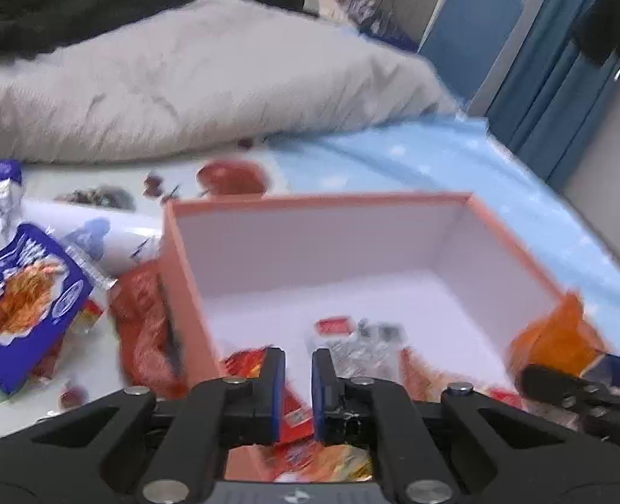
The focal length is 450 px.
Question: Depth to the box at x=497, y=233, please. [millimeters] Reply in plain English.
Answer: Somewhere near 451mm.

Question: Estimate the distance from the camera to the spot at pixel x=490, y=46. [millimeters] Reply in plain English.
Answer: The depth is 1538mm.

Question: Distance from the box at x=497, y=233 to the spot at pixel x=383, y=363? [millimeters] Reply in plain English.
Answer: It's about 188mm.

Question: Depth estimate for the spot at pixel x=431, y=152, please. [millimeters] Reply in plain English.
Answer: Around 803mm.

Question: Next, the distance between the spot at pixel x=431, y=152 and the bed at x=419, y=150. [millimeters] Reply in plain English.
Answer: They're about 29mm apart.

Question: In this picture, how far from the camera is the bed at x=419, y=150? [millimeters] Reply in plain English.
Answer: Close to 791mm.

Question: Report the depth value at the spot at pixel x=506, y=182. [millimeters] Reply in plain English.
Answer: About 834mm from the camera.

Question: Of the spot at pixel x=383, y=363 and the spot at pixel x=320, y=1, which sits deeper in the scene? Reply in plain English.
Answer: It would be the spot at pixel x=320, y=1.

